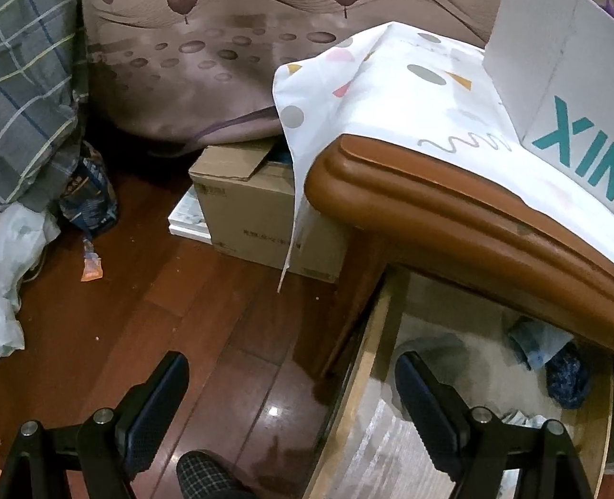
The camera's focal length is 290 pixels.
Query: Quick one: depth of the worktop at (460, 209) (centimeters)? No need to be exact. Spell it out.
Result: ten centimetres
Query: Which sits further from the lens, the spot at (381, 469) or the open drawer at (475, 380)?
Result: the open drawer at (475, 380)
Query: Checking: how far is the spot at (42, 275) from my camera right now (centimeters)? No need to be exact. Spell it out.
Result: fifty-nine centimetres
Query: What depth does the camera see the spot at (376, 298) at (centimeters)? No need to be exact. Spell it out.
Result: twenty-five centimetres
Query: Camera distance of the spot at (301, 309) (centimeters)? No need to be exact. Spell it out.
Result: fifty-nine centimetres
